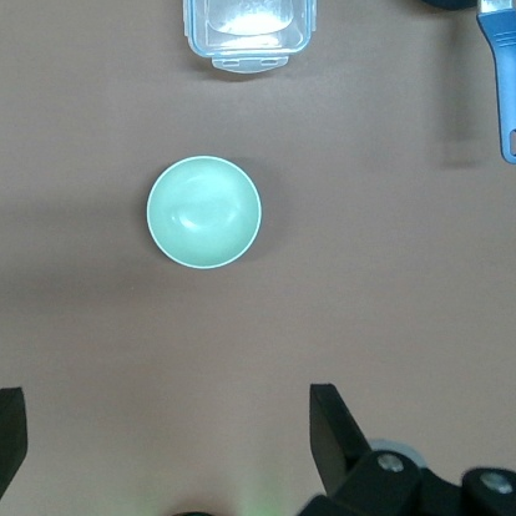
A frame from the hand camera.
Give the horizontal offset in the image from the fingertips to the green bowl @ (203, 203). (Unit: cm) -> 2.0 right
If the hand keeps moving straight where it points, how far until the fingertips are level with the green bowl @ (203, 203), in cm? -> 44.4
